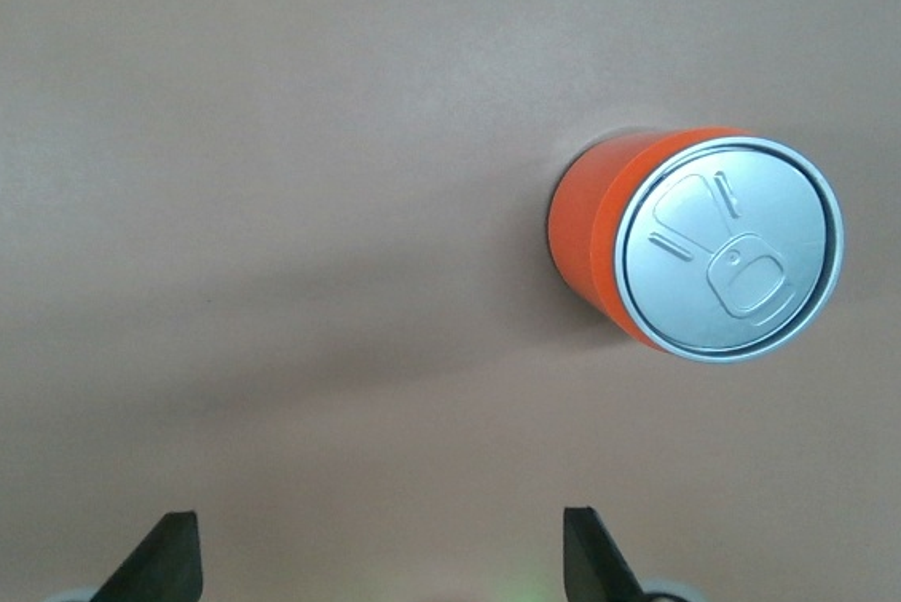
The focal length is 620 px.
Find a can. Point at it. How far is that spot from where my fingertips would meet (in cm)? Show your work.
Where the fingertips would meet: pixel (382, 518), depth ≈ 16.4 cm
Can: pixel (700, 235), depth ≈ 43.2 cm
Ahead = object depth - fingertip depth = 43.2 - 16.4 = 26.8 cm
Right of the fingertips ≈ 20.6 cm
Down from the fingertips ≈ -10.0 cm
Total distance = sqrt(ahead^2 + right^2 + down^2) = sqrt(26.8^2 + 20.6^2 + (-10.0)^2) = 35.3 cm
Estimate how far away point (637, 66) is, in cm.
59.5
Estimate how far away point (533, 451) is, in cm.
69.1
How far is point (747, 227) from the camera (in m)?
0.430
